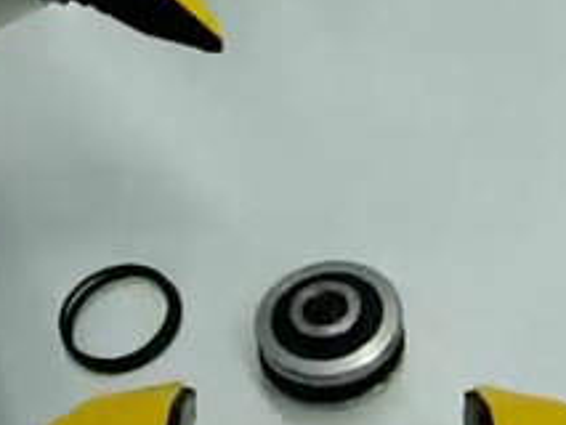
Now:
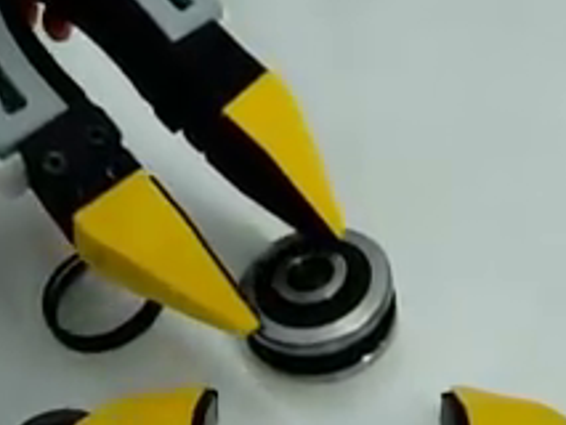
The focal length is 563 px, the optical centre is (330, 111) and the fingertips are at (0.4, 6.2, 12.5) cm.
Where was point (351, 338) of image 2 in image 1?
[363, 371]
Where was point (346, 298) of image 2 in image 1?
[359, 333]
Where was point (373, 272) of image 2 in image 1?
[385, 308]
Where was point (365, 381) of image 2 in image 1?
[375, 408]
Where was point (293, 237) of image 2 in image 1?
[307, 270]
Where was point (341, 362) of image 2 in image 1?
[352, 392]
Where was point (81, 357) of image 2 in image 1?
[97, 377]
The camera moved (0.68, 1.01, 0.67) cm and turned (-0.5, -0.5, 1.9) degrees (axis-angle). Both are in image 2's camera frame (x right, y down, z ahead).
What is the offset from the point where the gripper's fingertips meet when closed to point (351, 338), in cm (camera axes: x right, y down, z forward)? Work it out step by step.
Same point in image 1: (363, 371)
Lens distortion: too large to triangulate
Depth: about 12.8 cm
Right of the camera: about 0.5 cm
Down from the camera: about 5.5 cm
Offset = (right, down, depth) - fingertips = (0.5, 5.5, 12.8) - (0.4, 6.2, 12.5) = (0.1, -0.7, 0.3) cm
If I closed now, would that point be between the fingertips? yes
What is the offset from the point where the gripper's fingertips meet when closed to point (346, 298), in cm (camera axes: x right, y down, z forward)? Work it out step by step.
Same point in image 1: (359, 333)
Lens distortion: too large to triangulate
Depth: about 13.5 cm
Right of the camera: about 0.4 cm
Down from the camera: about 4.7 cm
Offset = (right, down, depth) - fingertips = (0.4, 4.7, 13.5) - (0.4, 6.2, 12.5) = (0.0, -1.5, 1.0) cm
If I closed now, would that point be between the fingertips? maybe
